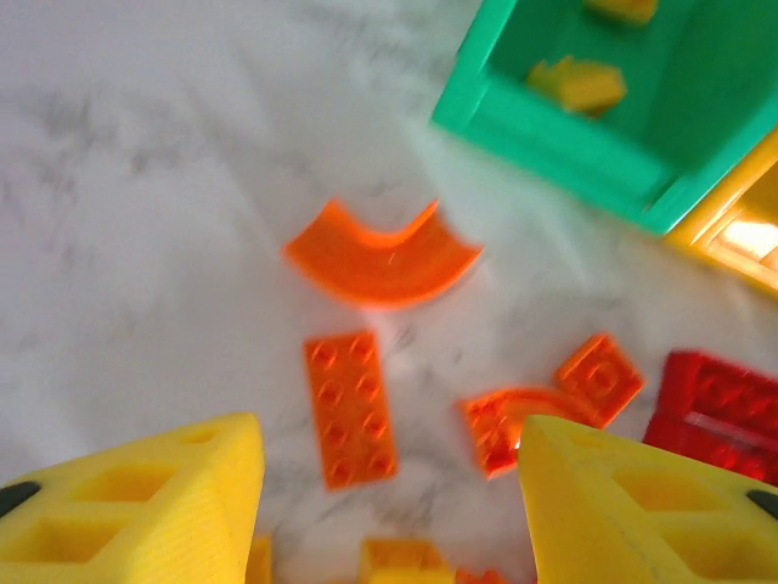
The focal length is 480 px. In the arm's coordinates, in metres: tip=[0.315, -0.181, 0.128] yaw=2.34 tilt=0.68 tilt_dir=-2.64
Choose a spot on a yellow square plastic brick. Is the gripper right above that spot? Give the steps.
Yellow square plastic brick: pixel (390, 560)
Going straight down, the gripper lands at: (339, 394)
Error right in the picture: about 0.020 m
Error up in the picture: about -0.063 m
Picture right, in the arm's axes = (cos(yaw), sin(yaw)) = (cos(2.34), sin(2.34)) = (-0.696, 0.718)
Picture up, in the arm's axes = (-sin(yaw), cos(yaw)) = (-0.718, -0.696)
Move = error right * picture right + error up * picture up = 0.020 * (-0.696, 0.718) + (-0.063) * (-0.718, -0.696) = (0.031, 0.058) m
Target = tip + move = (0.315, -0.181) + (0.031, 0.058) = (0.346, -0.123) m
Length of the move = sqrt(0.031^2 + 0.058^2) = 0.066 m
Lined up (within 0.02 m)? 0.066 >= 0.02, so no
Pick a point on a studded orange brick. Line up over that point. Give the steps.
Studded orange brick: pixel (344, 368)
Going straight down, the gripper lands at: (339, 394)
Error right in the picture: about 0.002 m
Error up in the picture: about 0.011 m
Picture right, in the arm's axes = (cos(yaw), sin(yaw)) = (cos(2.34), sin(2.34)) = (-0.696, 0.718)
Picture up, in the arm's axes = (-sin(yaw), cos(yaw)) = (-0.718, -0.696)
Move = error right * picture right + error up * picture up = 0.002 * (-0.696, 0.718) + 0.011 * (-0.718, -0.696) = (-0.009, -0.006) m
Target = tip + move = (0.315, -0.181) + (-0.009, -0.006) = (0.306, -0.187) m
Length of the move = sqrt((-0.009)^2 + (-0.006)^2) = 0.011 m
Already lined up (within 0.02 m)? 0.011 < 0.02, so yes
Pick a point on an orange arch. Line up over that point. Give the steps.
Orange arch: pixel (362, 264)
Going straight down, the gripper lands at: (339, 394)
Error right in the picture: about 0.008 m
Error up in the picture: about 0.055 m
Picture right, in the arm's axes = (cos(yaw), sin(yaw)) = (cos(2.34), sin(2.34)) = (-0.696, 0.718)
Picture up, in the arm's axes = (-sin(yaw), cos(yaw)) = (-0.718, -0.696)
Move = error right * picture right + error up * picture up = 0.008 * (-0.696, 0.718) + 0.055 * (-0.718, -0.696) = (-0.045, -0.033) m
Target = tip + move = (0.315, -0.181) + (-0.045, -0.033) = (0.270, -0.214) m
Length of the move = sqrt((-0.045)^2 + (-0.033)^2) = 0.056 m
Already lined up (within 0.02 m)? 0.056 >= 0.02, so no
